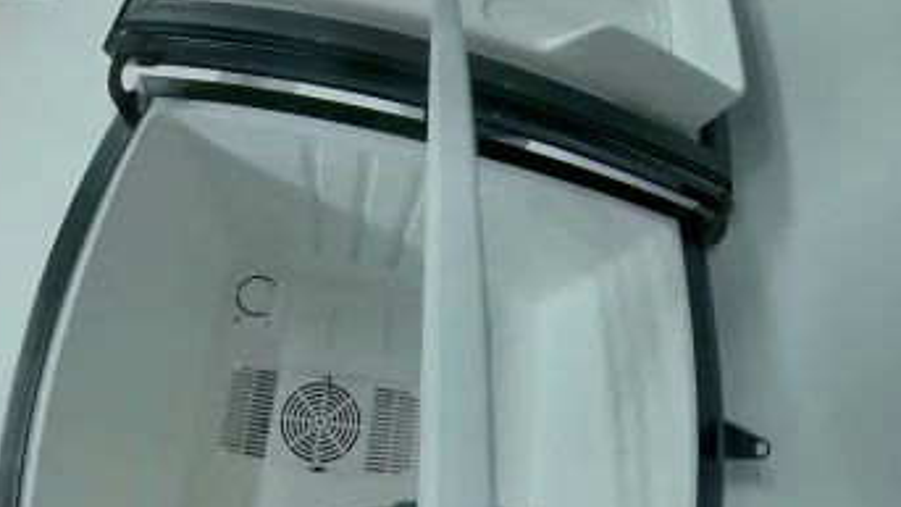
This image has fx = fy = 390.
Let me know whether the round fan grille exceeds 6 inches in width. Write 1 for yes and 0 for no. 0
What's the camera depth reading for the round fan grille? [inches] About 15.2 inches.
